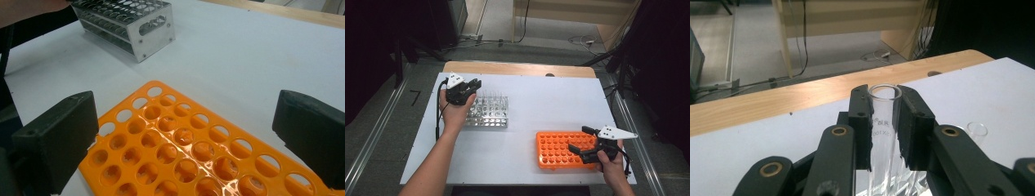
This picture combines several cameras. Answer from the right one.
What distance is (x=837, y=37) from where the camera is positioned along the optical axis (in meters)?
2.37

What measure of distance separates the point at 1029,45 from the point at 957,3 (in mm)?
491

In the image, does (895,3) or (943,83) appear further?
(895,3)

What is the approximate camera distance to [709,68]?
5.386 feet

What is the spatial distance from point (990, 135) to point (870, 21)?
150.0 centimetres

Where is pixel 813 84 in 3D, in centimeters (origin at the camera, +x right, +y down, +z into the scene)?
(-10.2, -2.8, 40.7)

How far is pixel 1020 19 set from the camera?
1044 millimetres

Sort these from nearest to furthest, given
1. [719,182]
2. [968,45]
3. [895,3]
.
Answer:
[719,182] < [968,45] < [895,3]

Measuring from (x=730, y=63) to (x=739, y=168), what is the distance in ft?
6.16

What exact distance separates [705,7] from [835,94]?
373.1 centimetres

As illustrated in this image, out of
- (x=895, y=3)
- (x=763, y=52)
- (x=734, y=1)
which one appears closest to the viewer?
(x=895, y=3)

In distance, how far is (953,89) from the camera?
1.327 ft

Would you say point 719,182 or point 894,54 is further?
point 894,54

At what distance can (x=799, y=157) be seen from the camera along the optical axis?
246 mm

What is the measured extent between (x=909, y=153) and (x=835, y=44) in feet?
7.33

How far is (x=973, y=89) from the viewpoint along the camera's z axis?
409 millimetres

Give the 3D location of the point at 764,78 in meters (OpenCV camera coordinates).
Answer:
(-0.806, -0.162, 1.592)

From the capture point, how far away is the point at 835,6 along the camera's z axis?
1429mm

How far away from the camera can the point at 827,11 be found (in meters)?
1.43

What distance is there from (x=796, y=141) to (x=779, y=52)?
6.312 feet

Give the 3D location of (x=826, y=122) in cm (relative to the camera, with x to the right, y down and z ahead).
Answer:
(-5.6, 3.8, 29.8)

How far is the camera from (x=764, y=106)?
34.5cm

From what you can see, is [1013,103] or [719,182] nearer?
[719,182]
